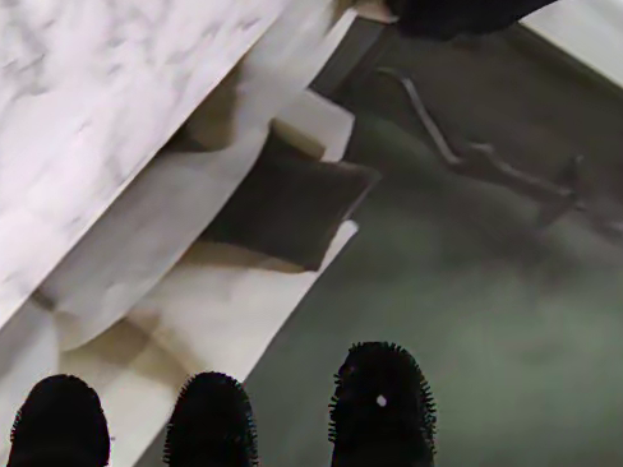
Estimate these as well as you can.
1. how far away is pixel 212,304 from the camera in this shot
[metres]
Pixel 212,304 sits about 0.791 m away.
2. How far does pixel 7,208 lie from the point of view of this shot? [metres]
Roughly 0.333 m.
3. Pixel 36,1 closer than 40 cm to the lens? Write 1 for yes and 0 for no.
1
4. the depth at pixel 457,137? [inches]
Pixel 457,137 sits about 44.7 in away.
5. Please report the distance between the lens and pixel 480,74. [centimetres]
120.1 cm, roughly.
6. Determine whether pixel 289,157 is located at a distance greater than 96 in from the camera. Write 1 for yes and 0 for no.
0
